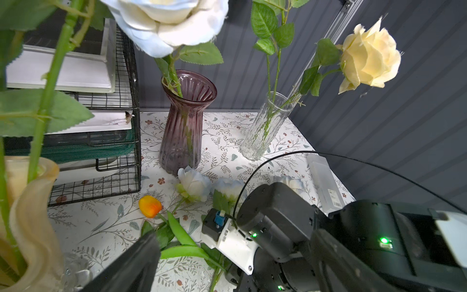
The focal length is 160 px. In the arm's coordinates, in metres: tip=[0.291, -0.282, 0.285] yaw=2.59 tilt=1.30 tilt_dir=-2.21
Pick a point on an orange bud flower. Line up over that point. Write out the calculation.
Orange bud flower: pixel (150, 205)
Where the gripper would land: below the picture
Error right in the picture ≈ -0.093 m
Error up in the picture ≈ 0.123 m
Picture right, in the arm's axes = (cos(yaw), sin(yaw)) = (cos(2.59), sin(2.59)) = (-0.852, 0.524)
Picture up, in the arm's axes = (-sin(yaw), cos(yaw)) = (-0.524, -0.852)
Move = error right × picture right + error up × picture up = -0.093 × (-0.852, 0.524) + 0.123 × (-0.524, -0.852) = (0.015, -0.154) m
Goal = tip + move = (0.291, -0.282) + (0.015, -0.154) = (0.306, -0.436) m
Length of the move = √(0.015² + (-0.154)²) = 0.155 m
Lined up before moving (within 0.02 m)? 0.155 ≥ 0.02, so no
